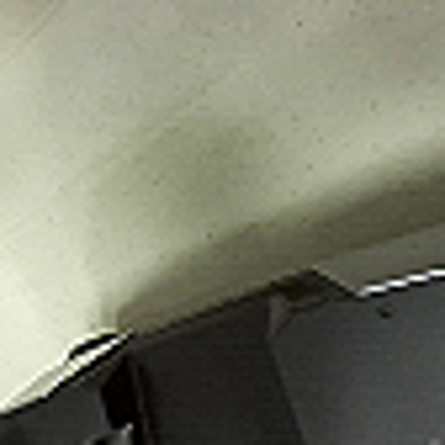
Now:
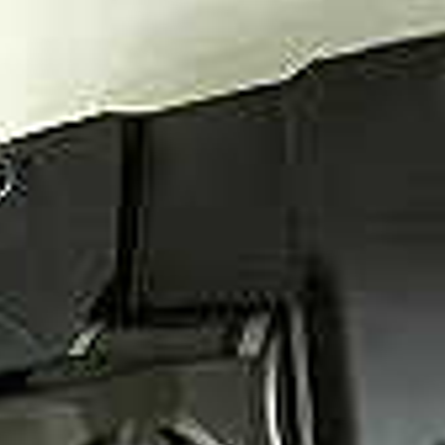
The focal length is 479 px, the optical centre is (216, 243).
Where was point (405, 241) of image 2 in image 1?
out of view
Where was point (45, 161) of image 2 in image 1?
[40, 444]
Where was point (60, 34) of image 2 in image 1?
[19, 203]
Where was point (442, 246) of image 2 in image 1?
out of view
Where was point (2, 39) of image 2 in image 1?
out of view
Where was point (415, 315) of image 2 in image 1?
out of view
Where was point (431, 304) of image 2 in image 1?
out of view
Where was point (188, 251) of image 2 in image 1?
out of view
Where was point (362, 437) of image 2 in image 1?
out of view
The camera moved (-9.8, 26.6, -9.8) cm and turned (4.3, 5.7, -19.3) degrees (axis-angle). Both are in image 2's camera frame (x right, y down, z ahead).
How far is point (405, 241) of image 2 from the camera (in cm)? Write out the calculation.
Same point in image 1: out of view, so can't triangulate
Depth by eye: about 39.1 cm
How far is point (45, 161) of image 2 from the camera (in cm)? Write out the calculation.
Same point in image 1: (40, 444)
Lens distortion: small
Corrected for the turn = (40, 444) rotated by (-4.3, -5.7, 19.3) degrees = (-91, 414)
Disparity in y = 414 - 161 = 253 px
Pixels from centre = 414 - 243 = 171 px
Depth = (focal length * move down - pixels from centre * move ahead) / disparity = (479 * 26.6 - 171 * (-9.8)) / 253 = (12741.4 - (-1675.8)) / 253 = 14417.2 / 253 = 57.0 cm
